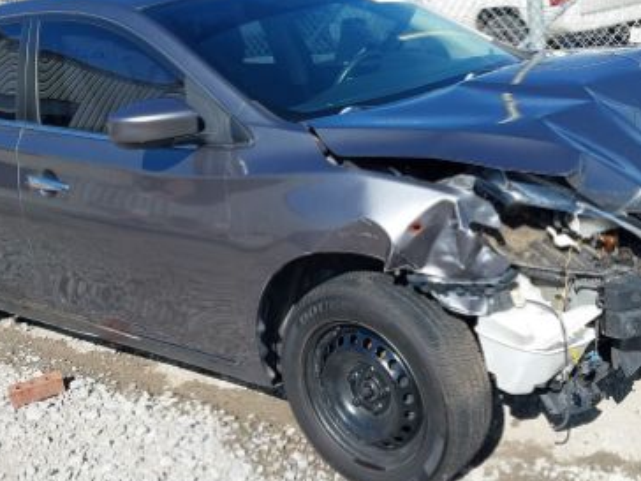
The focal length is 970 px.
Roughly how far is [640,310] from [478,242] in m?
0.54

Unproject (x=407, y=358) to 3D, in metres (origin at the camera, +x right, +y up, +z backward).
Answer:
(0.28, -0.38, -3.11)

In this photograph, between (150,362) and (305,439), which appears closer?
(305,439)

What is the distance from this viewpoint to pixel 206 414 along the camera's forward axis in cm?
420

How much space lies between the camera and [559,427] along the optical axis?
3.36m

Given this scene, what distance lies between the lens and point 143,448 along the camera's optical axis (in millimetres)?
4026

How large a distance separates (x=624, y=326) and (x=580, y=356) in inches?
7.9

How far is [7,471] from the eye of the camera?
13.2 feet

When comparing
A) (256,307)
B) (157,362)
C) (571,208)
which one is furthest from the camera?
(157,362)

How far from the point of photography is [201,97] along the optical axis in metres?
3.60

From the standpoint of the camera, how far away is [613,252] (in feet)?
10.2

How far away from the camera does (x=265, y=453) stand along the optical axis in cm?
383

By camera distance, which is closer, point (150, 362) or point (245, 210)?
point (245, 210)

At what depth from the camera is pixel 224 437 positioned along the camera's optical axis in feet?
13.1

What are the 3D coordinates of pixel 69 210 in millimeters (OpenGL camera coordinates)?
(-1055, 127, -4095)

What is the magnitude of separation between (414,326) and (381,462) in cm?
59

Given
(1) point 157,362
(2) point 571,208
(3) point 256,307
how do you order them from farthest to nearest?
1. (1) point 157,362
2. (3) point 256,307
3. (2) point 571,208

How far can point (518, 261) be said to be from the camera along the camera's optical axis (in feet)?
10.1

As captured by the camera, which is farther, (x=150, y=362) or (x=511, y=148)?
(x=150, y=362)

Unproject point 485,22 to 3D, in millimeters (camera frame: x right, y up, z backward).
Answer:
(1748, 2319, -10169)

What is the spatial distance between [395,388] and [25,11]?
2524mm

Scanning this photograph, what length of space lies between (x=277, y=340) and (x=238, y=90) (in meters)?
0.94

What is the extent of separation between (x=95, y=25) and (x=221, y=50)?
64 cm
